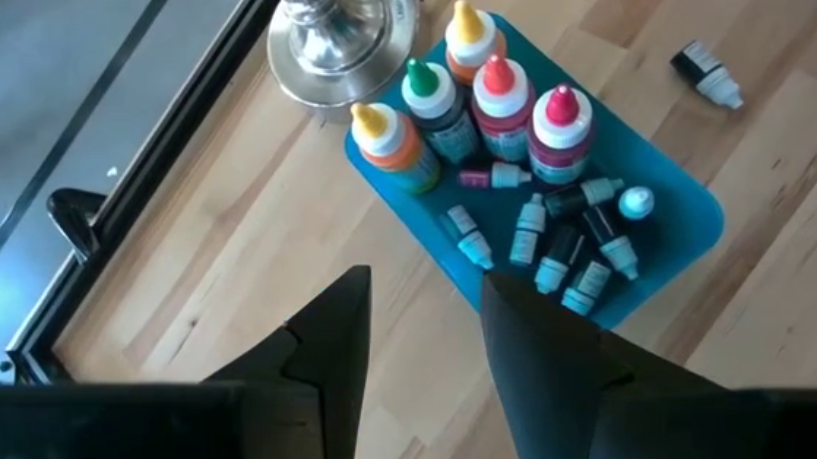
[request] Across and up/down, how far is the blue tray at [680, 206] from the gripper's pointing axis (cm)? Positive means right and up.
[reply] (14.4, -2.9)
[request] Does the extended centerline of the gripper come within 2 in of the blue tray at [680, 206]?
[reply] No
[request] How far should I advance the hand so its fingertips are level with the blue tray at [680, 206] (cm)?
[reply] 14.0
